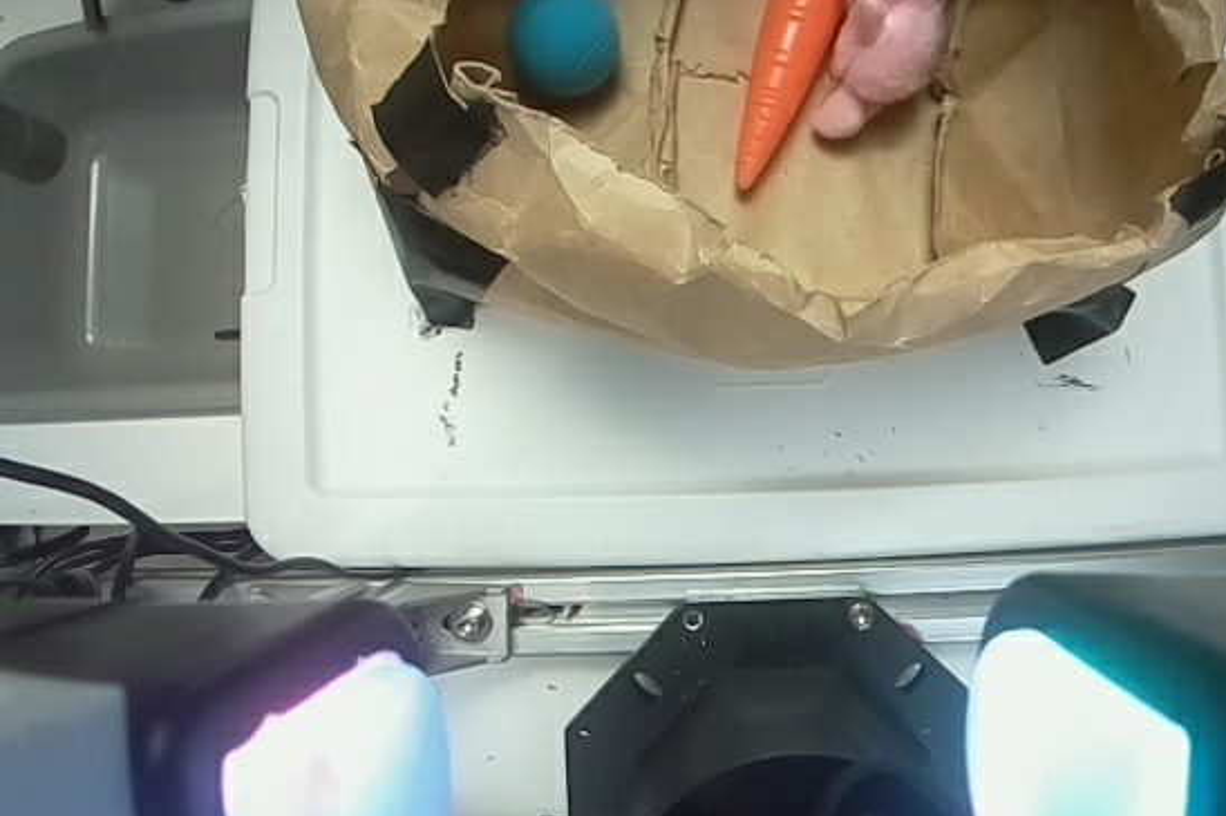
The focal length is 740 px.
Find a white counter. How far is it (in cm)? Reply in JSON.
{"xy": [784, 441], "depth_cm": 27.9}
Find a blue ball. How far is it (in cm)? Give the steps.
Position in the image: (562, 36)
Endpoints: (508, 39), (618, 39)
Size in pixels = 618 - 508 = 110 px
Physical size ≈ 3.9 cm
Distance = focal length * physical size / size in pixels = 740 * 3.9 / 110 = 26.2 cm
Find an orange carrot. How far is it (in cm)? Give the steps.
Position in the image: (784, 54)
Endpoints: (762, 21), (830, 44)
Size in pixels = sqrt((830 - 762)^2 + (44 - 21)^2) = 72 px
Physical size ≈ 2.7 cm
Distance = focal length * physical size / size in pixels = 740 * 2.7 / 72 = 27.8 cm
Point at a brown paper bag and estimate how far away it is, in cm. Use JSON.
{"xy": [672, 262], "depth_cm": 16.3}
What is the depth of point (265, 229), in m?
0.288
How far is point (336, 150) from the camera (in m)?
0.290
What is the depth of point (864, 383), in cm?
28.0
